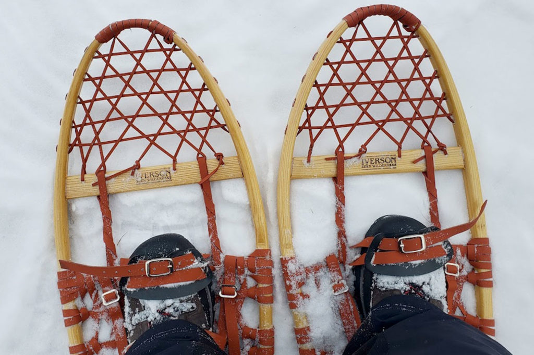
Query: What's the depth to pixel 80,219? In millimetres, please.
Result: 693mm
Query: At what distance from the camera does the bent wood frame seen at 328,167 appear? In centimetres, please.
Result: 68.7cm
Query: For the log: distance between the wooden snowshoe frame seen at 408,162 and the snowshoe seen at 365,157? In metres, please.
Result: 0.058m
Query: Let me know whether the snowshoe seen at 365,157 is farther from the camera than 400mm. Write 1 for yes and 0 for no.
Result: 1
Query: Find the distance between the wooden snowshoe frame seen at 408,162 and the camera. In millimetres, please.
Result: 693mm
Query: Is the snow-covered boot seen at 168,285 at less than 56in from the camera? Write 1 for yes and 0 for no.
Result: 1
